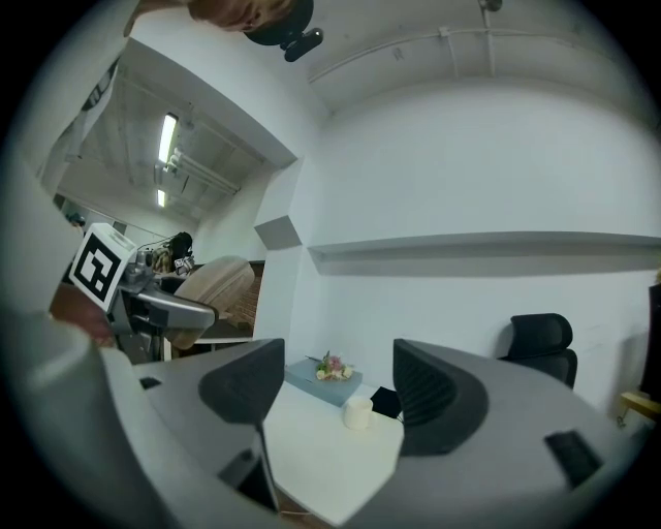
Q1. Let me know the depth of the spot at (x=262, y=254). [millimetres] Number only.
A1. 1320

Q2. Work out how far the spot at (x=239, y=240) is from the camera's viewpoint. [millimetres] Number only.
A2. 1743

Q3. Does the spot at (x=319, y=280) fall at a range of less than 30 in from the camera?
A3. no

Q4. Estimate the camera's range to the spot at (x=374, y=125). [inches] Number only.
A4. 37.3

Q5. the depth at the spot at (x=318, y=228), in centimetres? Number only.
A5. 94.7

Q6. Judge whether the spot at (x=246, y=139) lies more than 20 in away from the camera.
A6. yes

